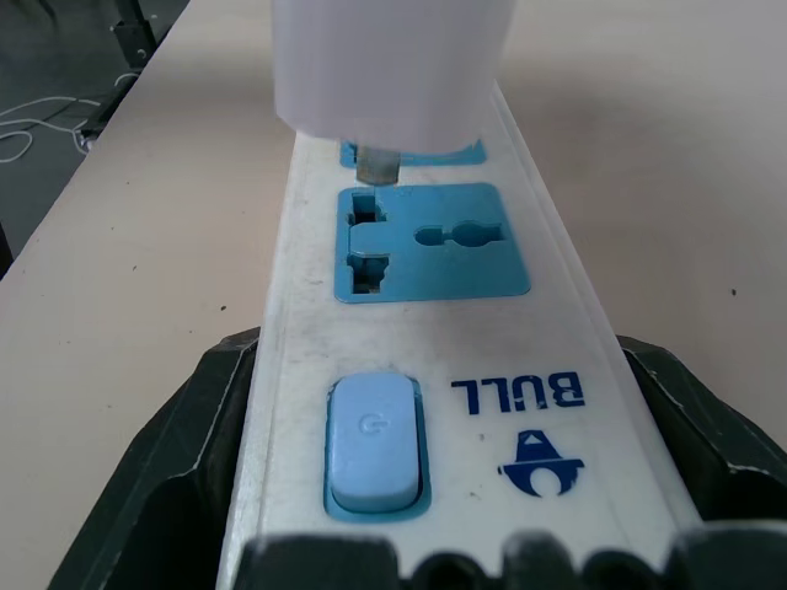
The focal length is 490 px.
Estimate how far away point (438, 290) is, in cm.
8.1
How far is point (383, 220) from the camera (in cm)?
9.4
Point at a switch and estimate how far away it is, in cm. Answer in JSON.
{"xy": [375, 444], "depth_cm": 6.3}
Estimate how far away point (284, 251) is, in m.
0.088
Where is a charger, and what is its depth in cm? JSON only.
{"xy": [387, 63], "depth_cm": 5.7}
